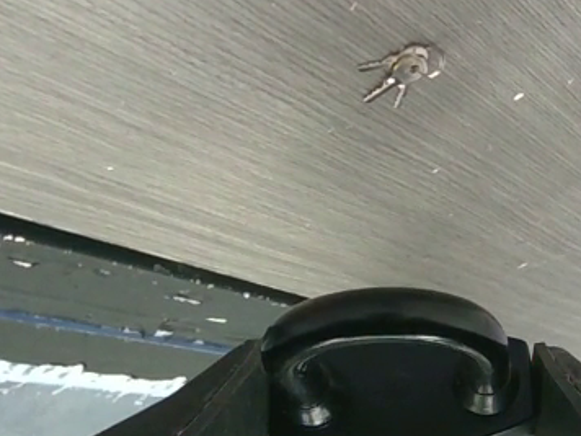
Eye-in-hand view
* **the surface at (389, 320) vs the surface at (25, 103) nearer:** surface at (389, 320)
* **camera proximity the surface at (219, 351) vs the surface at (470, 36):** surface at (470, 36)
* **far object the surface at (124, 186) vs the surface at (498, 257):** surface at (498, 257)
